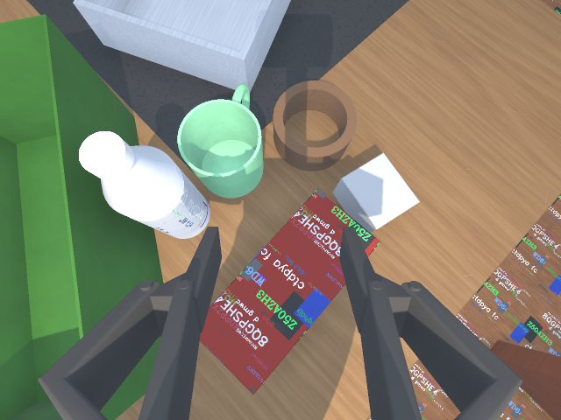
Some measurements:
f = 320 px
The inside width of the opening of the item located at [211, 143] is 7.9 cm.
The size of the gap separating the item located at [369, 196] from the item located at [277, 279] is 1.5 cm.
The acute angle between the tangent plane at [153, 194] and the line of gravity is 25°.
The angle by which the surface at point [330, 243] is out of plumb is 90°.
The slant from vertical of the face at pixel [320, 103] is 0°.
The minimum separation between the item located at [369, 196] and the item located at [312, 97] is 3.0 cm.
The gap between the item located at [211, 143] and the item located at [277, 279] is 6.6 cm.
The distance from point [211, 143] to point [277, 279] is 20.2 cm.
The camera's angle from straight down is 13°.
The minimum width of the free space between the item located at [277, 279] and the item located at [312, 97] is 4.7 cm.
